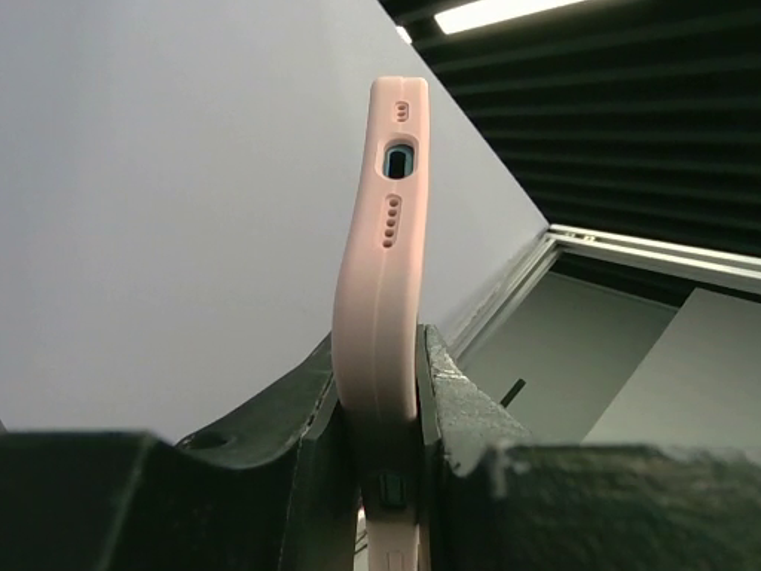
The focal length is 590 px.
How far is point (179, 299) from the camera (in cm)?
71.6
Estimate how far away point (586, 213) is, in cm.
341.0
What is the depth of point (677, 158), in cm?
258.9
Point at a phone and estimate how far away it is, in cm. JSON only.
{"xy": [381, 266], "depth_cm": 8.3}
